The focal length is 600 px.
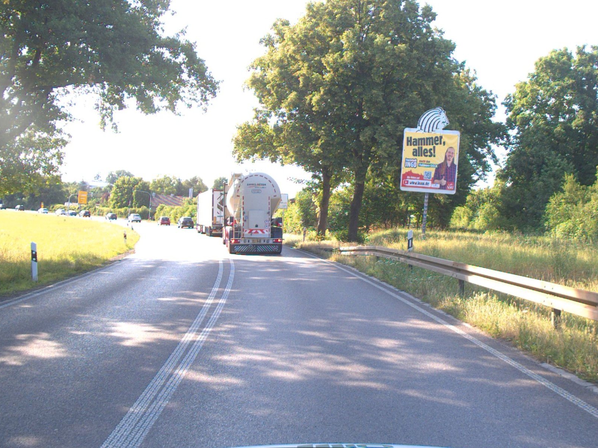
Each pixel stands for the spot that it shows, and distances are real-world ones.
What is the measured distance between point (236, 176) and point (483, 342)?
21.5 meters

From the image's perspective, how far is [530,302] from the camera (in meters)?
9.52

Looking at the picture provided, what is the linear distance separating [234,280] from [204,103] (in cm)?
1291

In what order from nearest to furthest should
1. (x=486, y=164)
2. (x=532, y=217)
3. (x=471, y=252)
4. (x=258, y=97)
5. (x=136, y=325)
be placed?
(x=136, y=325)
(x=471, y=252)
(x=258, y=97)
(x=532, y=217)
(x=486, y=164)

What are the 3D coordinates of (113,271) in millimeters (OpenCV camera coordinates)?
(-5807, 1415, 19091)

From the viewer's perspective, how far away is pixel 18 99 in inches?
846

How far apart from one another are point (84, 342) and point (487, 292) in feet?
24.6

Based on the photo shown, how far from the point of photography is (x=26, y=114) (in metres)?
24.3

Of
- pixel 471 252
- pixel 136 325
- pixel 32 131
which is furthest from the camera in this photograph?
pixel 32 131

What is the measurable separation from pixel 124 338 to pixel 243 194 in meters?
20.3

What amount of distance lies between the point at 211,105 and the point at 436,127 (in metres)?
10.2

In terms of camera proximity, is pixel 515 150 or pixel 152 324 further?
pixel 515 150

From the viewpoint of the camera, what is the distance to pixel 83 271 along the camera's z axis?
62.9 ft

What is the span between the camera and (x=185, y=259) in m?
24.8

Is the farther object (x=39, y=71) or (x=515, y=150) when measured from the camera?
(x=515, y=150)

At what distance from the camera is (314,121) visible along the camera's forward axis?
30659mm

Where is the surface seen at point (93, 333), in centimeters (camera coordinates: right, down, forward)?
(-286, 145, 849)

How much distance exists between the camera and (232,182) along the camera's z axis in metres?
30.9

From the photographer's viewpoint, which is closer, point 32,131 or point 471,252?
point 471,252

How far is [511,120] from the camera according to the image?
55838 mm

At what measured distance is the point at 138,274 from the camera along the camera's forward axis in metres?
17.8

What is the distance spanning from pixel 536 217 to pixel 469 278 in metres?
37.7

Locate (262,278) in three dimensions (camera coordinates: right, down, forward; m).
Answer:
(-1.01, 1.44, 16.66)
